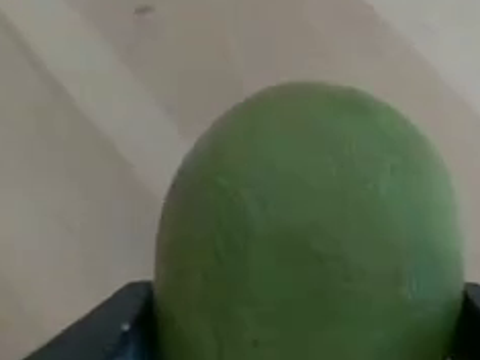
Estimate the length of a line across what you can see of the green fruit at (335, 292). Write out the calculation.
Physical size: about 4.3 cm
Opposite edges: (156, 292), (460, 292)
Size in pixels = 460 - 156 = 304 px
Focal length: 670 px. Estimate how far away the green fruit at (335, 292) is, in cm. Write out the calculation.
Distance = focal length * physical size / size in pixels = 670 * 4.3 / 304 = 9.5 cm
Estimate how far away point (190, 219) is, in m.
0.093
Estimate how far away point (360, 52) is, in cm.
13.7
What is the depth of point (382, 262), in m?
0.088
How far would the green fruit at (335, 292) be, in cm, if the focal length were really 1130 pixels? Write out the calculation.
Distance = focal length * physical size / size in pixels = 1130 * 4.3 / 304 = 16.0 cm
